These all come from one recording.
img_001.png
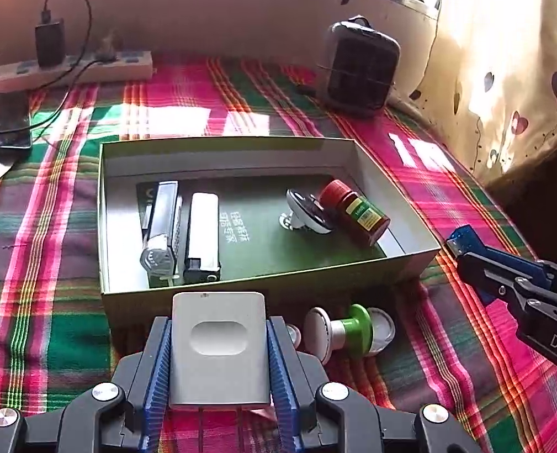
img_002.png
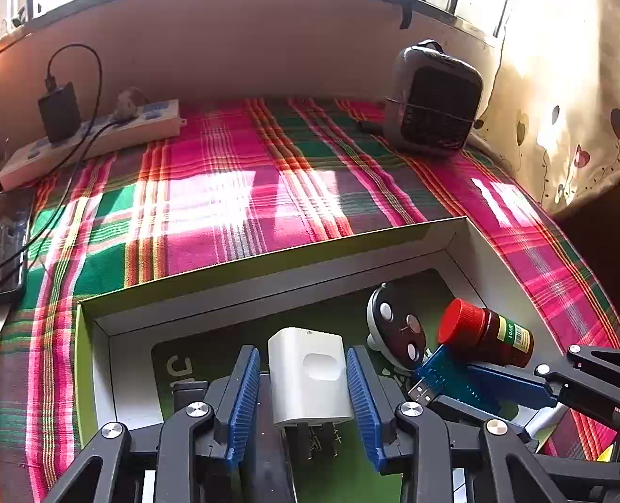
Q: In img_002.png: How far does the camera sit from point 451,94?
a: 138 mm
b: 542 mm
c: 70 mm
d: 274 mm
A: d
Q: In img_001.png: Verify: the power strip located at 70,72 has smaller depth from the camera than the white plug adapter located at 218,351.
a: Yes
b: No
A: b
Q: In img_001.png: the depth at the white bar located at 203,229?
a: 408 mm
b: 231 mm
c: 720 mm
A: b
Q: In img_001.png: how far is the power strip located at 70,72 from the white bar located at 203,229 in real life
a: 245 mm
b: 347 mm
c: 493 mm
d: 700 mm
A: b
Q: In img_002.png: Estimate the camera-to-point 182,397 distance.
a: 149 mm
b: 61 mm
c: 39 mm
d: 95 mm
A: d
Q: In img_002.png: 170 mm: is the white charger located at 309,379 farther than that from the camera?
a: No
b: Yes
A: a
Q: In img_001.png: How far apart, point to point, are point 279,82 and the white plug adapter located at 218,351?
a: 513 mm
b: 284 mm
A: a
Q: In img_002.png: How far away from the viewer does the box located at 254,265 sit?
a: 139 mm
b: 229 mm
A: a
